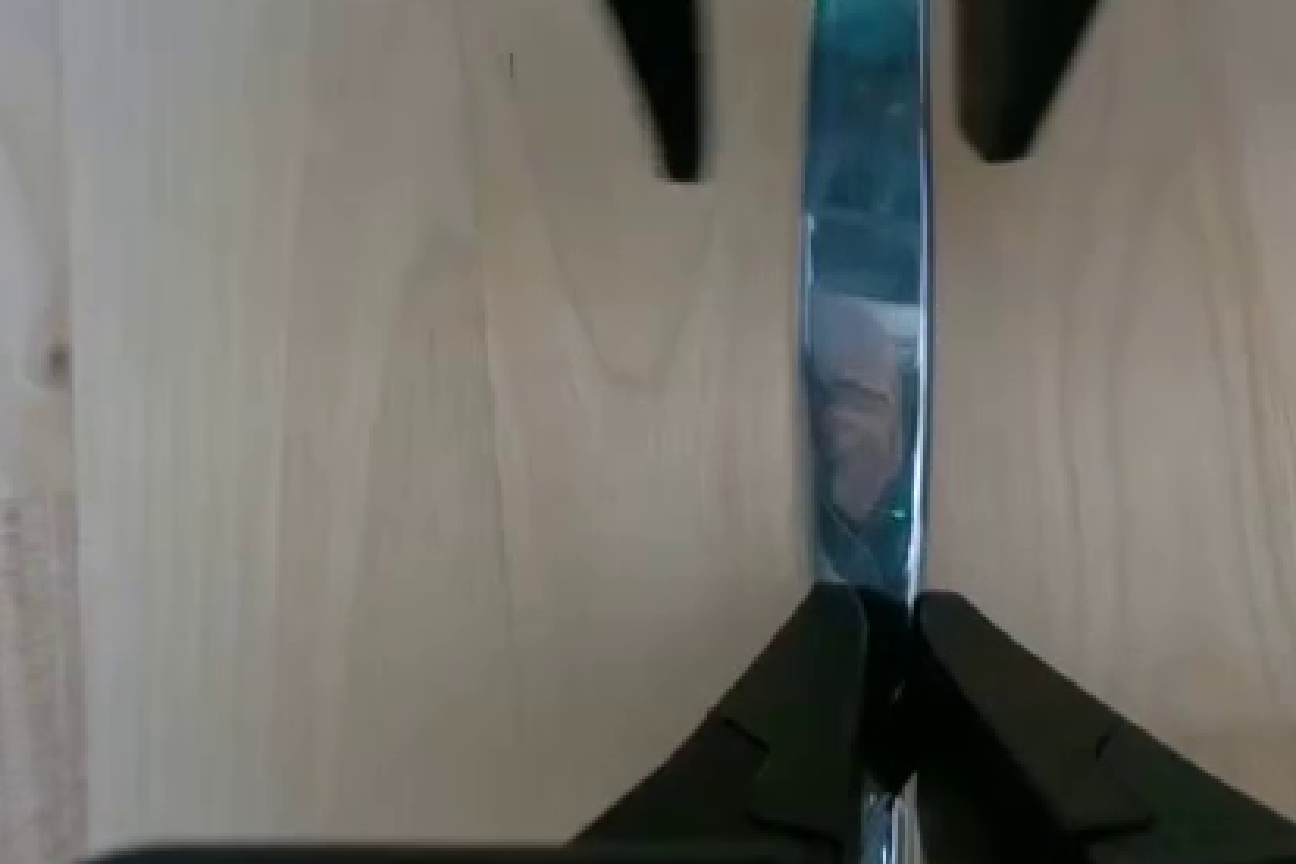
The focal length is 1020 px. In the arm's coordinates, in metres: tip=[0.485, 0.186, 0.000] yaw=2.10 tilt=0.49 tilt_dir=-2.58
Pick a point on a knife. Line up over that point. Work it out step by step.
Knife: at (859, 374)
Where the gripper would land: (888, 633)
Offset right in the image ≈ -0.003 m
Offset up in the image ≈ 0.027 m
Image right, in the arm's axes = (cos(yaw), sin(yaw)) = (cos(2.10), sin(2.10)) = (-0.505, 0.863)
Image up, in the arm's axes = (-sin(yaw), cos(yaw)) = (-0.863, -0.505)
Move = offset right · image right + offset up · image up = -0.003 · (-0.505, 0.863) + 0.027 · (-0.863, -0.505) = (-0.022, -0.016) m
New position = tip + move = (0.485, 0.186) + (-0.022, -0.016) = (0.463, 0.170) m
Length of the move = √((-0.022)² + (-0.016)²) = 0.027 m
Lined up already (within 0.02 m)? 0.027 ≥ 0.02, so no
